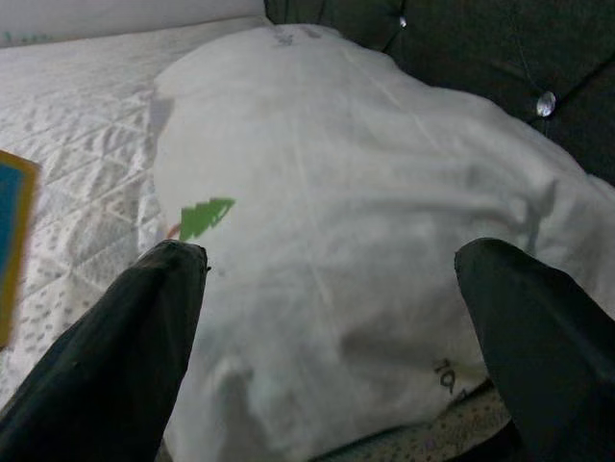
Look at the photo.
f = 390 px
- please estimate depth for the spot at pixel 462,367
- 27.3 cm.
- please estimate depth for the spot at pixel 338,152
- 26.9 cm.
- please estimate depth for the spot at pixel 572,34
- 26.4 cm.
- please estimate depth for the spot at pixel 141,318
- 6.5 cm.
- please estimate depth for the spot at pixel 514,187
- 24.0 cm.
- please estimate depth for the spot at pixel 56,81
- 91.9 cm.
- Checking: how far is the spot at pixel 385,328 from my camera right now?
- 24.3 cm.
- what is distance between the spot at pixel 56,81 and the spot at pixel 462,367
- 105.0 cm.
